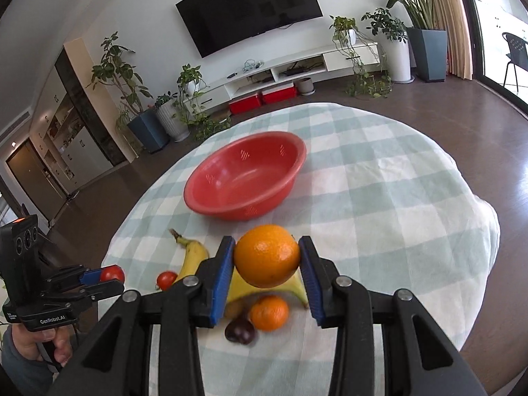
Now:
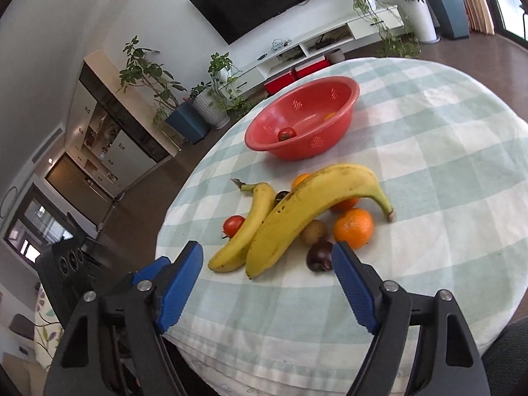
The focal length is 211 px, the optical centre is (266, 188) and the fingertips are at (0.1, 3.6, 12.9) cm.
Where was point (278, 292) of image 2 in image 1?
[203, 351]
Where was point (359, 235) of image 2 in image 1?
[272, 322]
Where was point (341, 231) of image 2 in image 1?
[255, 317]
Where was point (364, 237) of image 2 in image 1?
[277, 325]
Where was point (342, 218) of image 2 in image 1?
[258, 305]
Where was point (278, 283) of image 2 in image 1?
[202, 343]
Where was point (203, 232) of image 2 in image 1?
[141, 274]
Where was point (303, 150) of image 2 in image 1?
[237, 217]
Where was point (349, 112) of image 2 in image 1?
[290, 182]
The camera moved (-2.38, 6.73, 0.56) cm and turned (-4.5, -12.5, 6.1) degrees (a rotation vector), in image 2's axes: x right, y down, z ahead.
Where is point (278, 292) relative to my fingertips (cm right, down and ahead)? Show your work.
In image 1: (203, 351)
Lens distortion: too large to triangulate
Estimated depth ≈ 19.1 cm
Right of the camera ≈ 1.2 cm
Down from the camera ≈ 10.3 cm
From the fingertips = (right, down, depth) - fingertips = (1.2, 10.3, 19.1) - (0.1, 3.6, 12.9) = (1.1, 6.7, 6.2) cm
Would closing now pinch that exact spot? no
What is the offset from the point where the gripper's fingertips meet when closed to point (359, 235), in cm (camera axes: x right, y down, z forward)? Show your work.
In image 1: (272, 322)
Lens distortion: too large to triangulate
Estimated depth ≈ 15.8 cm
Right of the camera ≈ 7.7 cm
Down from the camera ≈ 3.9 cm
From the fingertips = (right, down, depth) - fingertips = (7.7, 3.9, 15.8) - (0.1, 3.6, 12.9) = (7.6, 0.3, 2.9) cm
Would closing now pinch that exact spot? no
